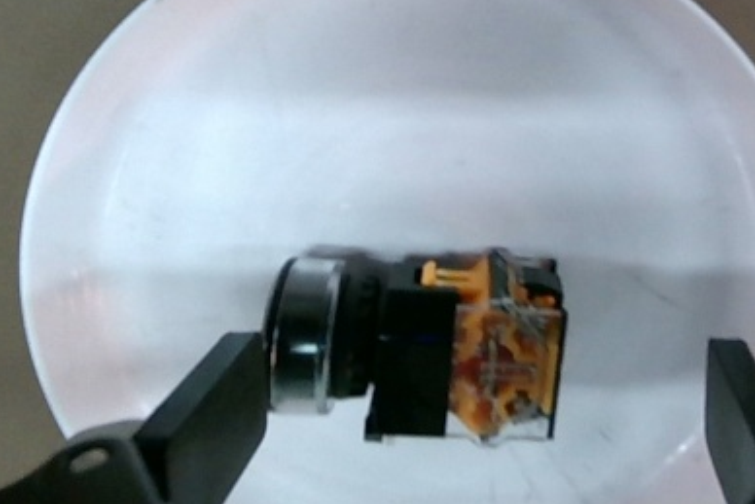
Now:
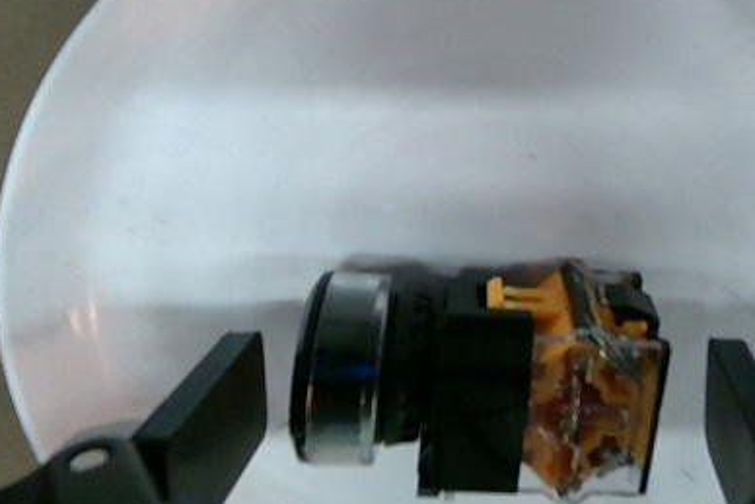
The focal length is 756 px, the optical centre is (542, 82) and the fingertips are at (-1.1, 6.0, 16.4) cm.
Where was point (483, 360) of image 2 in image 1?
[416, 327]
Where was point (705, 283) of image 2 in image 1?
[610, 266]
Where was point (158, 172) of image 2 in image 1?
[155, 177]
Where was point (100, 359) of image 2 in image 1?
[105, 336]
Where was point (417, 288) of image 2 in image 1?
[366, 271]
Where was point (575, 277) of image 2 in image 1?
[498, 262]
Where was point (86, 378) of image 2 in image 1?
[93, 351]
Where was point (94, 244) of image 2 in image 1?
[101, 239]
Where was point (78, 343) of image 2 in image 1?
[87, 324]
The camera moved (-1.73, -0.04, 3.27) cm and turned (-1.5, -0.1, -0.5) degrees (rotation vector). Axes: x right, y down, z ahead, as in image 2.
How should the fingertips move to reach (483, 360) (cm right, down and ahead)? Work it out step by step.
In image 1: (416, 327)
Lens distortion: small
Corrected for the turn = (416, 327) rotated by (1.5, 0.1, 0.5) degrees = (416, 304)
Disparity in x = 416 − 483 = -67 px
Pixels from centre = 416 − 542 = -126 px
Depth = (focal length × move right − pixels from centre × move ahead) / disparity = (756 × (-1.73) − (-126) × 3.27) / (-67) = (-1307.88 − (-412.02)) / (-67) = -895.86 / (-67) = 13.4 cm
Right of the camera = (x − centre x) × depth / focal length = (483 − 542) × 13.4 / 756 = -1.0 cm
Down from the camera = (y − centre y) × depth / focal length = (360 − 82) × 13.4 / 756 = 4.9 cm
From the fingertips = (right, down, depth) − fingertips = (-1.0, 4.9, 13.4) − (-1.1, 6.0, 16.4) = (0.1, -1.1, -3.0) cm
If I closed now, would that point be between the fingertips? maybe
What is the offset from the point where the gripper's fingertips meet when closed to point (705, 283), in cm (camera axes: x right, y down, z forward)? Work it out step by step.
In image 1: (610, 266)
Lens distortion: small
Corrected for the turn = (610, 266) rotated by (1.5, 0.1, 0.5) degrees = (609, 246)
Disparity in x = 609 − 705 = -96 px
Pixels from centre = 609 − 542 = 67 px
Depth = (focal length × move right − pixels from centre × move ahead) / disparity = (756 × (-1.73) − 67 × 3.27) / (-96) = (-1307.88 − 219.09) / (-96) = -1526.97 / (-96) = 15.9 cm
Right of the camera = (x − centre x) × depth / focal length = (705 − 542) × 15.9 / 756 = 3.4 cm
Down from the camera = (y − centre y) × depth / focal length = (283 − 82) × 15.9 / 756 = 4.2 cm
From the fingertips = (right, down, depth) − fingertips = (3.4, 4.2, 15.9) − (-1.1, 6.0, 16.4) = (4.5, -1.8, -0.5) cm
If I closed now, would that point be between the fingertips? maybe
